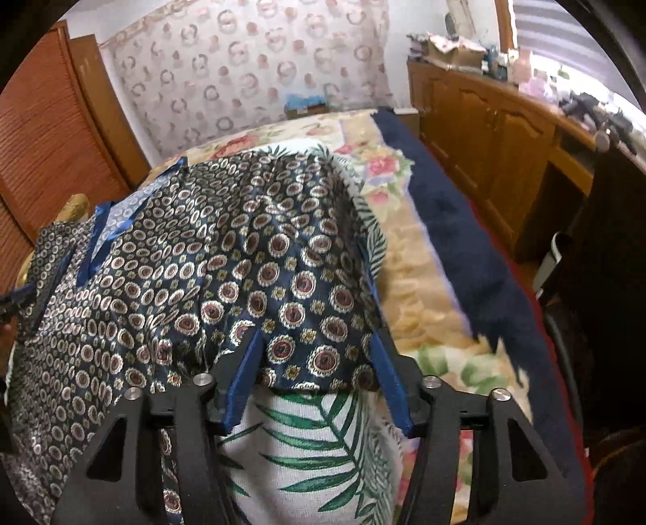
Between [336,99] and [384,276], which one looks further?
[336,99]

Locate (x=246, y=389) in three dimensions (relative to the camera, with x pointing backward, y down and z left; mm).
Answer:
(-83, 46, 29)

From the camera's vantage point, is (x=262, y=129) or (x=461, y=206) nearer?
(x=461, y=206)

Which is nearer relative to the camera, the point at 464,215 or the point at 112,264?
the point at 112,264

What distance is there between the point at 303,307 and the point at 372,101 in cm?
214.0

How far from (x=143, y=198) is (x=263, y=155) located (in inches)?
8.38

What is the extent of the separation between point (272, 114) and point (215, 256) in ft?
6.745

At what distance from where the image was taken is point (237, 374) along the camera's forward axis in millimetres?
80

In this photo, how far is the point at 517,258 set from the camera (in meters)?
0.926

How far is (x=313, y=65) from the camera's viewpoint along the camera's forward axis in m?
1.447

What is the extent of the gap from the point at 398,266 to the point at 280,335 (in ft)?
1.255

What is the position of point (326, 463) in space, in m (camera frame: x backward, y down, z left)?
(-0.085, 0.087, -0.002)

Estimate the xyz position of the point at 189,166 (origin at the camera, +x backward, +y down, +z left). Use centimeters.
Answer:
(-30.1, -14.6, 19.2)

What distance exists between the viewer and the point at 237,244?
16.7 centimetres

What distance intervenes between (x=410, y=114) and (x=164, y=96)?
2019 millimetres

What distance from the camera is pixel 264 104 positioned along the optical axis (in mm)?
1676

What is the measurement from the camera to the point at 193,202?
0.766 feet

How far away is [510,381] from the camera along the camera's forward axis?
274 millimetres

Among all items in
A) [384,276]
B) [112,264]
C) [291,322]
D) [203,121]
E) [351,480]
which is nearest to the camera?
[351,480]

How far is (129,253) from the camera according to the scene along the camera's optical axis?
0.187 metres

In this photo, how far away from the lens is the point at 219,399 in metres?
0.068

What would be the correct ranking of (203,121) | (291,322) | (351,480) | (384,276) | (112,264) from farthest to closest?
(203,121), (384,276), (112,264), (291,322), (351,480)

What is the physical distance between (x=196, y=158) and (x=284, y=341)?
4.488 ft
